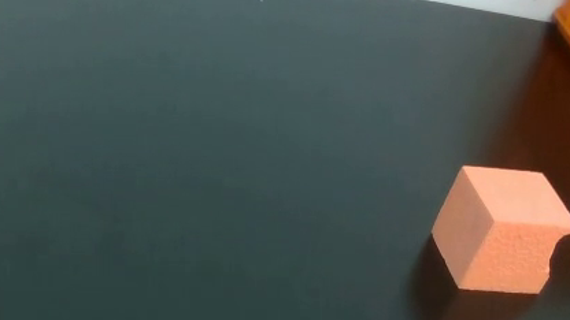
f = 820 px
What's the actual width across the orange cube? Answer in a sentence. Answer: That'd be about 5.1 cm.
